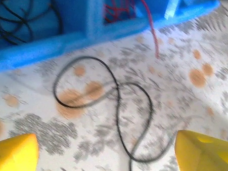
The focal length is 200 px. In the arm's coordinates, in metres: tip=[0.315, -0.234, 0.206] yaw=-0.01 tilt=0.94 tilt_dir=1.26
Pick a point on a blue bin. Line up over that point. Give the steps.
Blue bin: at (40, 51)
Where the gripper would land: (53, 153)
Error right in the image: about -0.032 m
Error up in the image: about 0.113 m
Image right, in the arm's axes = (cos(yaw), sin(yaw)) = (cos(-0.01), sin(-0.01)) = (1.000, -0.010)
Image up, in the arm's axes = (-sin(yaw), cos(yaw)) = (0.010, 1.000)
Move = error right * image right + error up * image up = -0.032 * (1.000, -0.010) + 0.113 * (0.010, 1.000) = (-0.031, 0.113) m
Goal = tip + move = (0.315, -0.234) + (-0.031, 0.113) = (0.284, -0.121) m
Length of the move = sqrt((-0.031)^2 + 0.113^2) = 0.117 m
Already lined up (within 0.02 m)? 0.117 >= 0.02, so no
